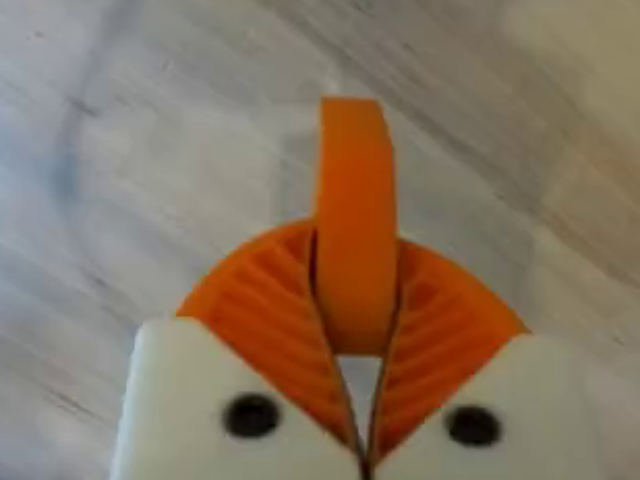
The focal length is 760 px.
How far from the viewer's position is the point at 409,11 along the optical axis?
28.4 centimetres

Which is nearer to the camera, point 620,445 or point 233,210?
point 233,210

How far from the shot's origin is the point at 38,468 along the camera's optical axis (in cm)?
36.8

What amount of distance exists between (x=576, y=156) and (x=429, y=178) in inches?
2.43

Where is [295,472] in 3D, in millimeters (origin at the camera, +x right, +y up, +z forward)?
(-4, -41, 135)

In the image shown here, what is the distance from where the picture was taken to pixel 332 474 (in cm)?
13.4

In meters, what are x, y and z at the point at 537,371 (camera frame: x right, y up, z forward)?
(0.045, -0.027, 0.157)

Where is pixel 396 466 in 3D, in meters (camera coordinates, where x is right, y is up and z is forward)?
(0.014, -0.041, 0.137)

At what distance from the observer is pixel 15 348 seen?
342 mm

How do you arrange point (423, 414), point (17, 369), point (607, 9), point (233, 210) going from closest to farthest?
point (423, 414)
point (607, 9)
point (233, 210)
point (17, 369)

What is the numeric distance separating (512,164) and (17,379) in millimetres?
238

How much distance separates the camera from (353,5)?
0.283 meters

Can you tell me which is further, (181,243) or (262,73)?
(181,243)

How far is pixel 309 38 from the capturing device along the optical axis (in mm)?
288

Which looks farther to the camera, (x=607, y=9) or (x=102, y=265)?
(x=102, y=265)

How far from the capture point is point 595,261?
33.0 centimetres

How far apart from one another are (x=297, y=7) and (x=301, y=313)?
15.1 centimetres

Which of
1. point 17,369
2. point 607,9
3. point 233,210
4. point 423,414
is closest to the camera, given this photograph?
point 423,414

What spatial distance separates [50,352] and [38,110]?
111 millimetres

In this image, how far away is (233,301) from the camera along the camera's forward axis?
17.6cm

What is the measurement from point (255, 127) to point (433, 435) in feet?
0.607

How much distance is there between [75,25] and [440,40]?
13.7cm

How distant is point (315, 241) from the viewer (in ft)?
0.612
